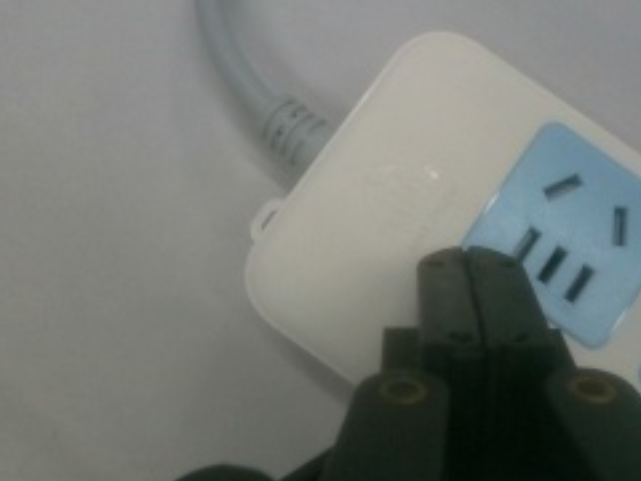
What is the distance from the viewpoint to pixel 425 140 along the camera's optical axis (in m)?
0.115

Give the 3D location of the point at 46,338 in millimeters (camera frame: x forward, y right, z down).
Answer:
(148, -64, 23)

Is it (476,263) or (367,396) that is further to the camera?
(476,263)

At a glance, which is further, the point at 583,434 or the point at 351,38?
the point at 351,38

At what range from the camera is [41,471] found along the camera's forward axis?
14.5 centimetres

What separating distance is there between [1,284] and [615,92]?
0.522ft

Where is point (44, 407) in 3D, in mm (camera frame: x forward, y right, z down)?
(146, -64, 39)

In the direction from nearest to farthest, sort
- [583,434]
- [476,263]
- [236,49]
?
[583,434] < [476,263] < [236,49]

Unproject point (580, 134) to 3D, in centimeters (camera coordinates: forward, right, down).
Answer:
(11.1, 5.2, -2.1)

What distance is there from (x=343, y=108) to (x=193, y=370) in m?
0.073

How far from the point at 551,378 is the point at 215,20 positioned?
113mm

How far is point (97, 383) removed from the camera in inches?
5.73

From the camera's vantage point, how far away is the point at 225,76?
0.139m

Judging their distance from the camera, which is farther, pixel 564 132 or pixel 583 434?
pixel 564 132

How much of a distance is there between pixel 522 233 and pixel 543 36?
0.065 meters

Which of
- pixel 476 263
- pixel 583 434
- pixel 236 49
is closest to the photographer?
pixel 583 434

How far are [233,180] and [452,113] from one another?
59 millimetres

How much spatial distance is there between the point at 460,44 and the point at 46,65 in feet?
0.340

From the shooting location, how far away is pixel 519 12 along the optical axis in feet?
0.479

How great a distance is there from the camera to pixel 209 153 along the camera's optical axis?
0.491 ft

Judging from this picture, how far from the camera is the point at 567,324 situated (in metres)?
0.106

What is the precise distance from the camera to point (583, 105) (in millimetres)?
141

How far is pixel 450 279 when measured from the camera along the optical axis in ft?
0.276
